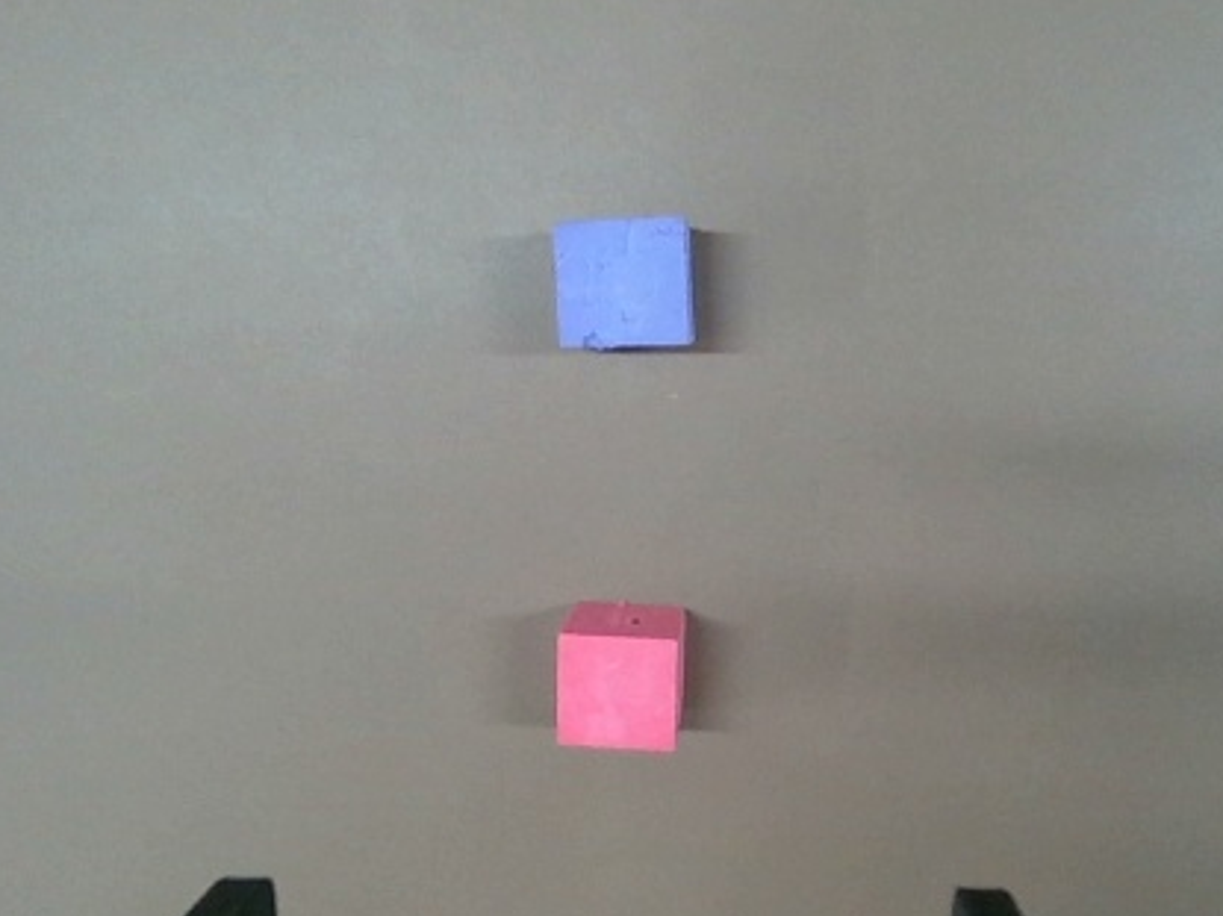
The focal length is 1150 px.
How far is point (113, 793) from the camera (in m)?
0.658
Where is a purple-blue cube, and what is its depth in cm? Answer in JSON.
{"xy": [623, 284], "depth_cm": 53.2}
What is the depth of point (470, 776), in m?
0.643
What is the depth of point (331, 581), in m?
0.626
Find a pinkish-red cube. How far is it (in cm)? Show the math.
Location: (617, 675)
Opposite edges: (615, 750), (626, 600)
Apparent span = √((626 − 615)² + (750 − 600)²) = 150 px
True span ≈ 7.9 cm
Distance = focal length × true span / apparent span = 1150 × 7.9 / 150 = 60.6 cm
